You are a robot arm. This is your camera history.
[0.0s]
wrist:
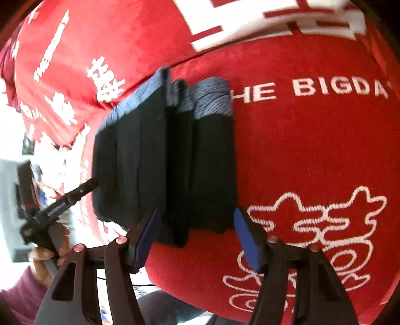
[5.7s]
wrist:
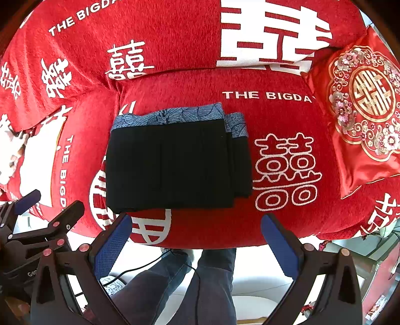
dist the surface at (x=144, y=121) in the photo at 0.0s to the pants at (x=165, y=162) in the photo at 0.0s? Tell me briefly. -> It's about 54 mm.
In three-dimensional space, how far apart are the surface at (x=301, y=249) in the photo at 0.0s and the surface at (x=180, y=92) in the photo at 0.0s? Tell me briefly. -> Roughly 175 mm.
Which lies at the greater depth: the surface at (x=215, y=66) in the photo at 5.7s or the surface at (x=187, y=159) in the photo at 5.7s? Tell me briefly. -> The surface at (x=215, y=66) in the photo at 5.7s, I'd say.
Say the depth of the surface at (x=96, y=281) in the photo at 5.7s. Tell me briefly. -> Looks like 45 mm.
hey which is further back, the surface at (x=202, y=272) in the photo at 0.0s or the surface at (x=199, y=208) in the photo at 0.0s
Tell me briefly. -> The surface at (x=202, y=272) in the photo at 0.0s is the farther one.
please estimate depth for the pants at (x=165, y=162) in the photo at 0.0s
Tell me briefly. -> Its depth is about 138 mm.
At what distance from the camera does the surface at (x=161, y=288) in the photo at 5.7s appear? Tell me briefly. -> Estimated at 348 mm.
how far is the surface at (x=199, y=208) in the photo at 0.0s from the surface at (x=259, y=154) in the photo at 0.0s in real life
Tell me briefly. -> Roughly 81 mm in a straight line.
